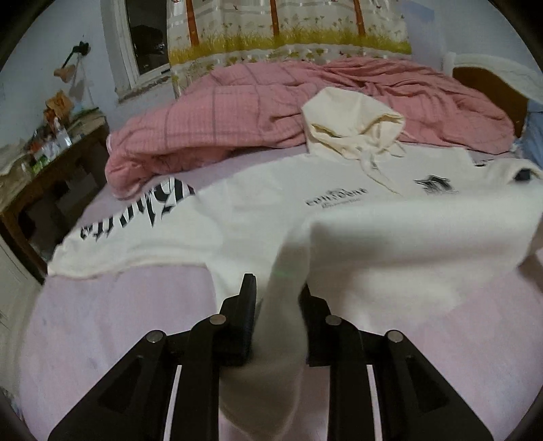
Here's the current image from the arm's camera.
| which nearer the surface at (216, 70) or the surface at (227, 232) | The surface at (227, 232) |
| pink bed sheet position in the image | (111, 326) |
